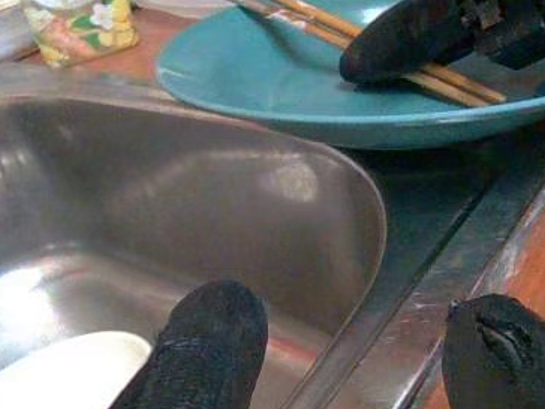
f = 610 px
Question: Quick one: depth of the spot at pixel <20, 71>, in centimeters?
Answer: 47.5 cm.

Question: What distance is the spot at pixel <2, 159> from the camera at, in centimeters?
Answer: 44.5 cm.

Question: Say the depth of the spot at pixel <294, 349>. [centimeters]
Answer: 34.6 cm.

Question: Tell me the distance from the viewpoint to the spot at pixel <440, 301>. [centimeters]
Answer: 18.5 cm.

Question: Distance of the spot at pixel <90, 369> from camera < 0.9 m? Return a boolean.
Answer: True

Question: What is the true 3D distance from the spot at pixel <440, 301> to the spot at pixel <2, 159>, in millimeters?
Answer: 363 mm.

